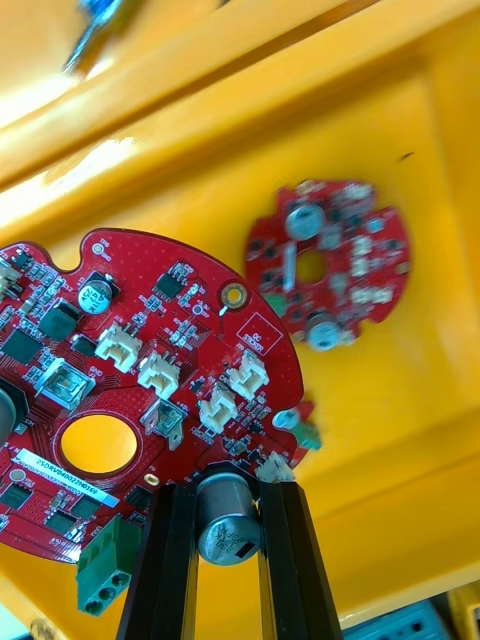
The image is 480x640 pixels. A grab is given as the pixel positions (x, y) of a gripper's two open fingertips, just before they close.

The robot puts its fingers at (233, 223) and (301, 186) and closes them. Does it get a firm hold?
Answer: No

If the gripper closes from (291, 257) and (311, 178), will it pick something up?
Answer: Yes

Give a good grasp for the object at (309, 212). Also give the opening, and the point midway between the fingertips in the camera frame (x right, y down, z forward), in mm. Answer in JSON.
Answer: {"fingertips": [[270, 238], [339, 200]], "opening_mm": 39, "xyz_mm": [38, -47, 204]}

